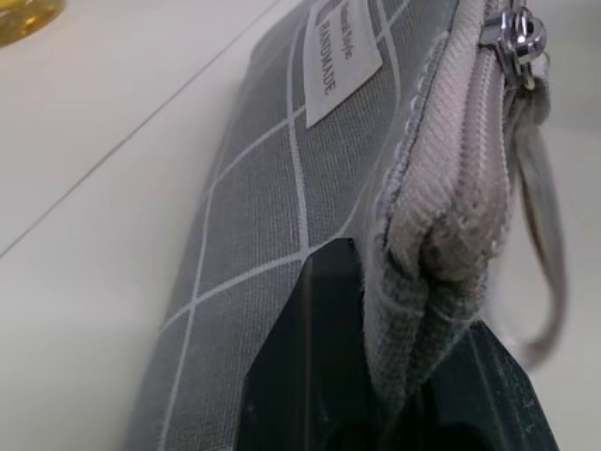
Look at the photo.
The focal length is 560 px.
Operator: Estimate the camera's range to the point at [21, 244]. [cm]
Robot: 22 cm, roughly.
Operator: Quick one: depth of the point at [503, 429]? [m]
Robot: That's 0.06 m.
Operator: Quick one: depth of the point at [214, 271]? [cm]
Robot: 14 cm, roughly.
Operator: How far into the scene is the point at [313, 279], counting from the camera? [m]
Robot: 0.07 m, roughly.
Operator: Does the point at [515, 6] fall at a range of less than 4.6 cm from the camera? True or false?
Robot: false
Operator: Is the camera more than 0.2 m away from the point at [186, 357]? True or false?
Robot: false
